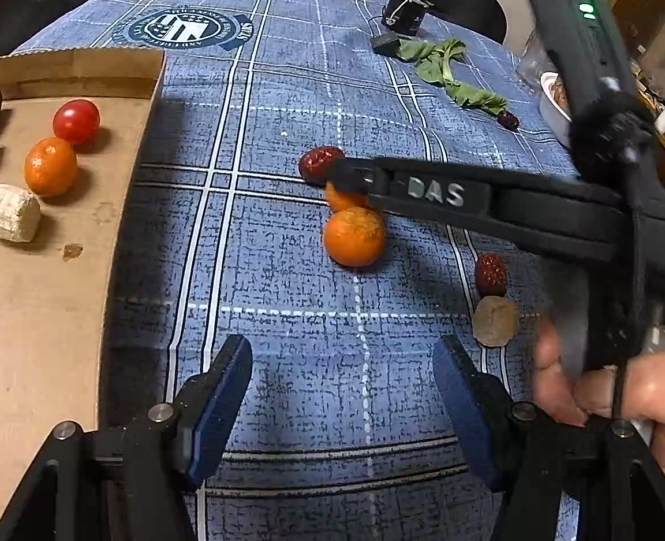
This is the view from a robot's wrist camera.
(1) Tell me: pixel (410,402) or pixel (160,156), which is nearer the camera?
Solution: Pixel (410,402).
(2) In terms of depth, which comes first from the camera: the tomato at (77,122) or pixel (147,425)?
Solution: Pixel (147,425).
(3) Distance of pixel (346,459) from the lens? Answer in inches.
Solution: 5 inches.
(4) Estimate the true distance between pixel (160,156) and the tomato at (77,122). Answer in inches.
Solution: 2 inches.
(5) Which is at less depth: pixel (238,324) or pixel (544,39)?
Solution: Pixel (544,39).
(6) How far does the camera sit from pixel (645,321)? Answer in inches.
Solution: 3 inches.
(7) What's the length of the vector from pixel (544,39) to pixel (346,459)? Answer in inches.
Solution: 7 inches.
